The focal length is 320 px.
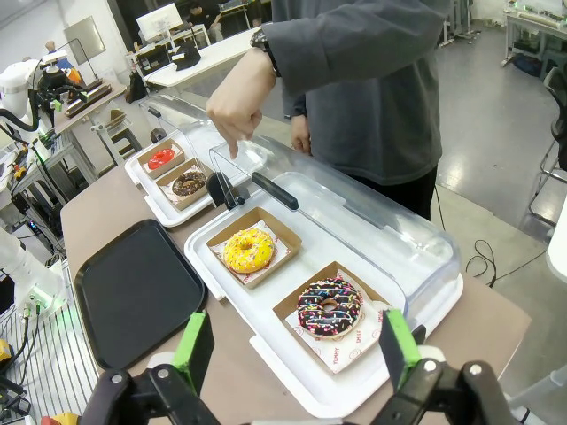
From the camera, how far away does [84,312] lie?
0.58 meters

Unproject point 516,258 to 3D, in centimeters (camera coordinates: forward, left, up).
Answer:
(118.8, -106.3, -17.9)

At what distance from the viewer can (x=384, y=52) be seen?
358 millimetres

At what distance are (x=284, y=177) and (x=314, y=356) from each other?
0.27 meters

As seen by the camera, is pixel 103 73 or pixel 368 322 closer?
pixel 368 322

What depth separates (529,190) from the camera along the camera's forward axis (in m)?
1.45

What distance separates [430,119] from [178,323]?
0.62 meters

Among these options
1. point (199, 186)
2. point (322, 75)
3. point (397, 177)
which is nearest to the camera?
point (322, 75)

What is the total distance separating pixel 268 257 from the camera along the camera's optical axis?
547 mm

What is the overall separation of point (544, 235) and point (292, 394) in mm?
1554

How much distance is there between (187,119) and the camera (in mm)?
663

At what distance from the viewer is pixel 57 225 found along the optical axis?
6.723 ft

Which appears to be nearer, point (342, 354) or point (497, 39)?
point (342, 354)

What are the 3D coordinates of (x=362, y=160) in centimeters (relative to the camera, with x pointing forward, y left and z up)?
(68.4, -17.4, 12.9)

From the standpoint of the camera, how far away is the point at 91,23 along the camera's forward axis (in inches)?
160.65

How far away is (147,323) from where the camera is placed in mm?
535

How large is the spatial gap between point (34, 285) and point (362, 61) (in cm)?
105.2

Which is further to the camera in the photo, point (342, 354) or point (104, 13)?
point (104, 13)

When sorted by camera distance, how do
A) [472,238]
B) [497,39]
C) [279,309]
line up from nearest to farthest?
[279,309] → [472,238] → [497,39]

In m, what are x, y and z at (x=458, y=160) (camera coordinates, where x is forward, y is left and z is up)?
(1.754, -1.077, 0.360)

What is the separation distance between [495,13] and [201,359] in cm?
530.0

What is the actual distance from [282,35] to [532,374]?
133.1 cm

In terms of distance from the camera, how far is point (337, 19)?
34.1 centimetres
